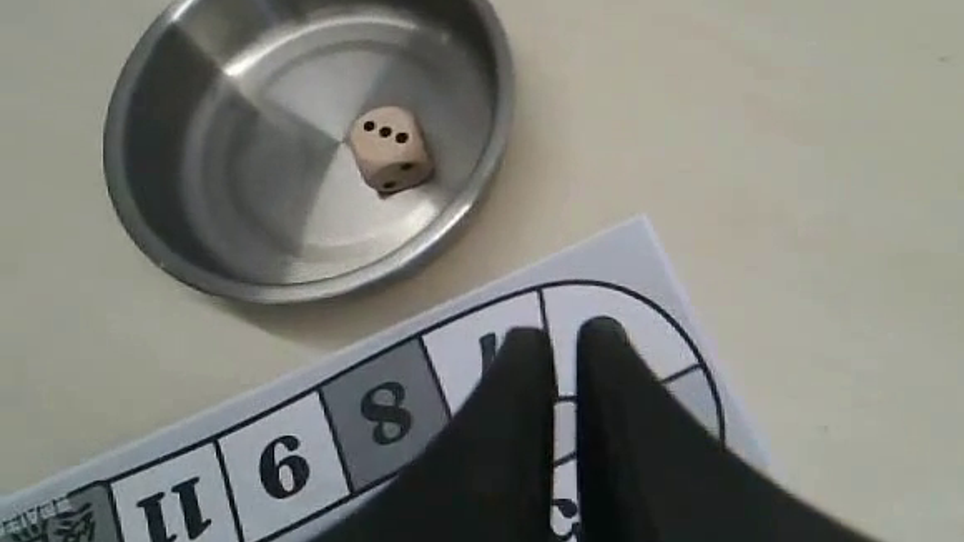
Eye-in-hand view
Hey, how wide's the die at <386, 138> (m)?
My estimate is 0.031 m.

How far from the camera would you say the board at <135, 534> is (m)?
Depth: 0.335 m.

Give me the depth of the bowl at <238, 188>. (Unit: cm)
38.6 cm, roughly.

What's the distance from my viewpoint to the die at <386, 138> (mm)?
Roughly 353 mm.

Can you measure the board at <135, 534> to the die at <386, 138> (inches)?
Around 7.5 in.

